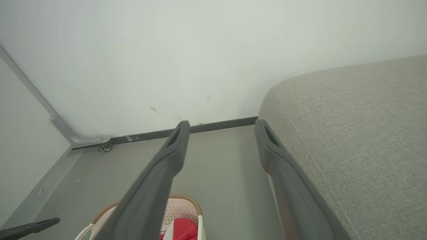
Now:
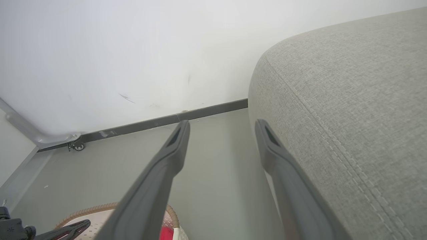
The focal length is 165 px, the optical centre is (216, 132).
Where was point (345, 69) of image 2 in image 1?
[324, 111]
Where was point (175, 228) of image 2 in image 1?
[199, 216]
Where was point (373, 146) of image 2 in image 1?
[332, 162]
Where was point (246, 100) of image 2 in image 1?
[255, 117]
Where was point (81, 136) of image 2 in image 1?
[110, 139]
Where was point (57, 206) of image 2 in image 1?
[88, 198]
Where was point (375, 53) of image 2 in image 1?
[345, 101]
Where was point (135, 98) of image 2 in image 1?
[161, 110]
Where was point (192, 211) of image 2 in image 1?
[206, 209]
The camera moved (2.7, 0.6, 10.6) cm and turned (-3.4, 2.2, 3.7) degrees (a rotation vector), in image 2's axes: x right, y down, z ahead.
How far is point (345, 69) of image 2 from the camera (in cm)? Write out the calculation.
Match in image 1: (324, 111)
Lens distortion: small
With the camera's turn undone = (324, 111) rotated by (3.4, -2.2, -3.7) degrees = (314, 95)
Disparity in x = 314 - 345 = -31 px
Pixels from centre = 314 - 216 = 98 px
Depth = (focal length * move right - pixels from centre * move ahead) / disparity = (165 * 2.7 - 98 * 10.6) / (-31) = (445.5 - 1038.8) / (-31) = -593.3 / (-31) = 19.1 cm
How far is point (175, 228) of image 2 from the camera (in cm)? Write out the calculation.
Match in image 1: (199, 216)
Lens distortion: small
With the camera's turn undone = (199, 216) rotated by (3.4, -2.2, -3.7) degrees = (198, 205)
Disparity in x = 198 - 175 = 23 px
Pixels from centre = 198 - 216 = -18 px
Depth = (focal length * move right - pixels from centre * move ahead) / disparity = (165 * 2.7 - (-18) * 10.6) / 23 = (445.5 - (-190.8)) / 23 = 636.3 / 23 = 27.7 cm
